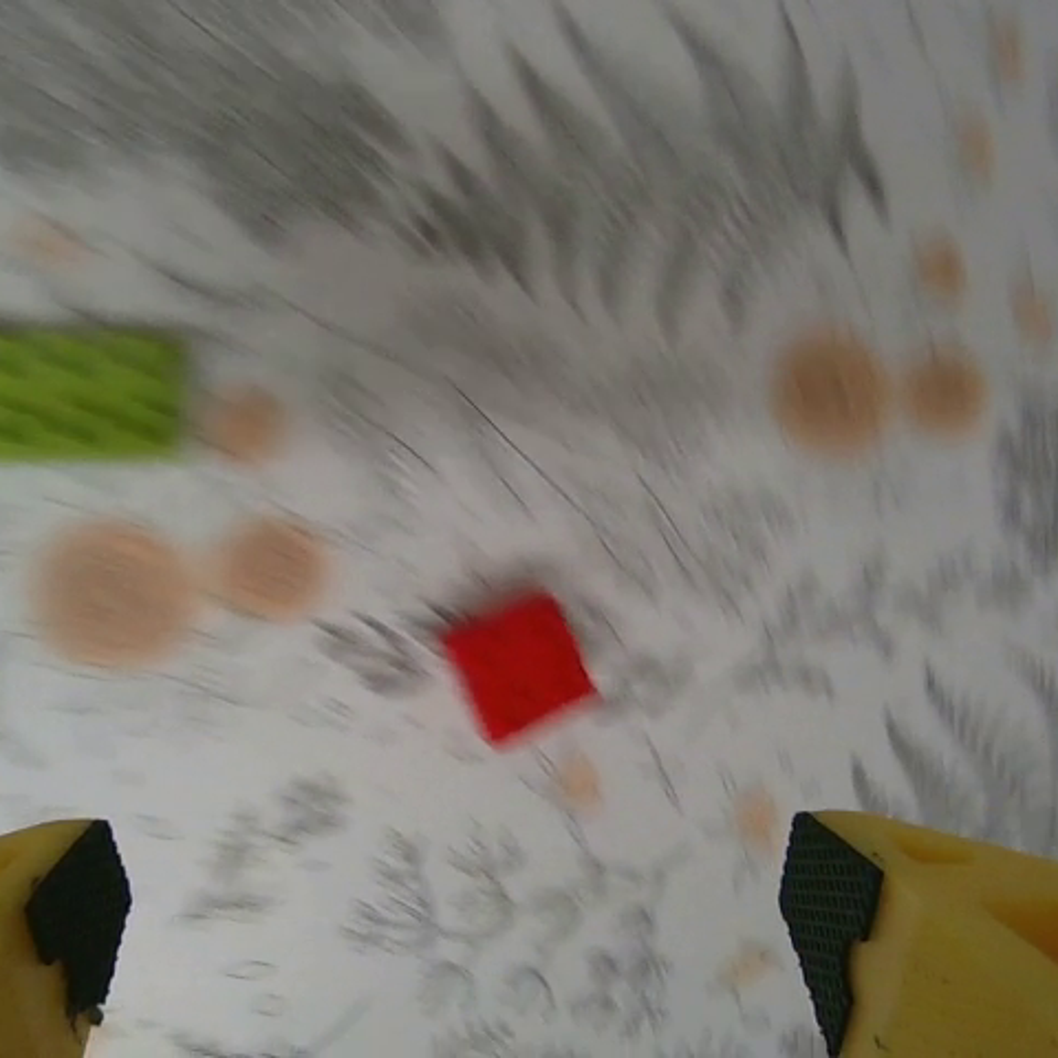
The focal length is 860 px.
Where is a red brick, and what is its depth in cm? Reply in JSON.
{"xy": [516, 666], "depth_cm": 22.4}
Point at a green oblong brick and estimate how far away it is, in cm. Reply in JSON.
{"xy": [49, 393], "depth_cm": 21.0}
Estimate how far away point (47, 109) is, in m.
0.22
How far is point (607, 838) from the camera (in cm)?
24.7
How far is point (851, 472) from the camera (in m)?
0.27
